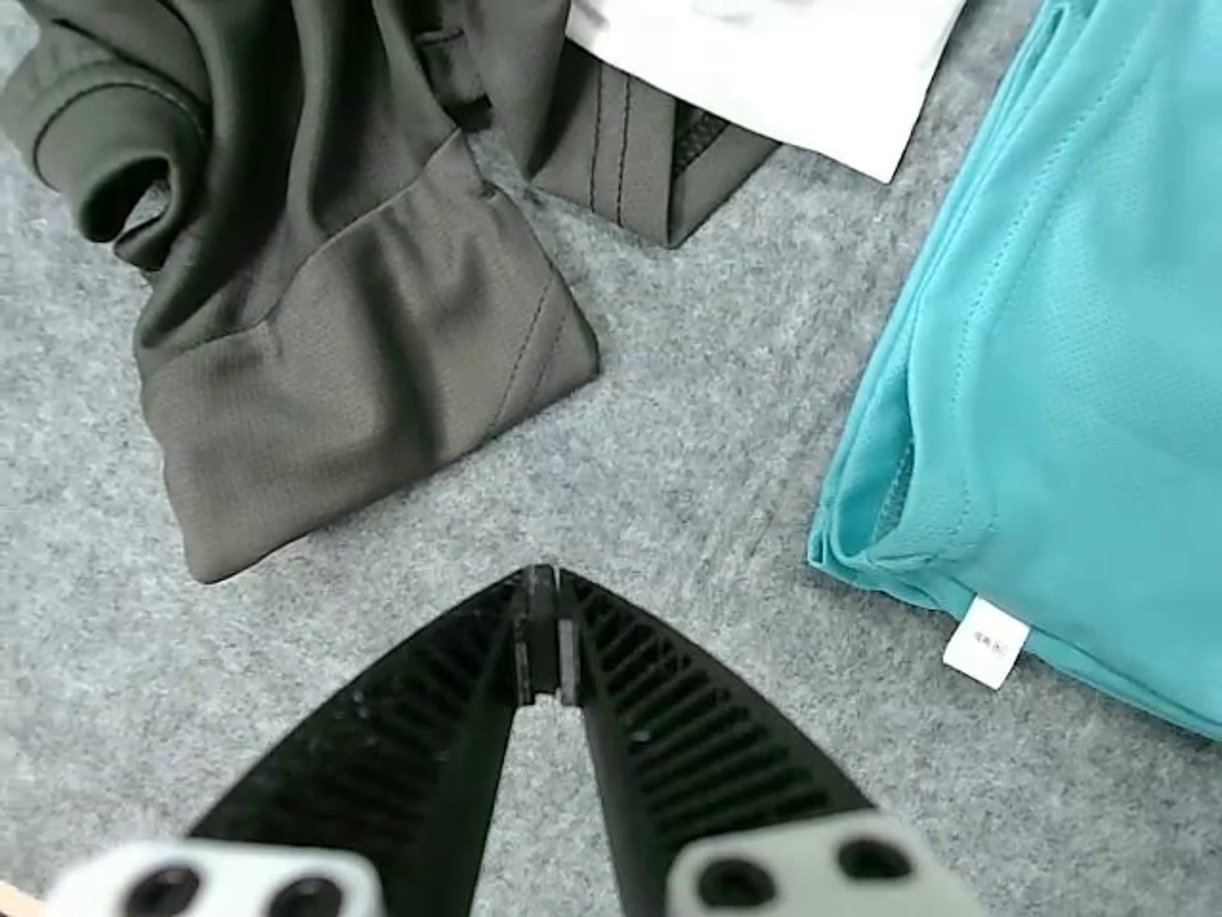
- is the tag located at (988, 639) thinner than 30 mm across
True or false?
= True.
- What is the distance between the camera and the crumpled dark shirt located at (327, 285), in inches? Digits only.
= 7.0
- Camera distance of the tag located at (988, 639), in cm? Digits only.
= 18.6
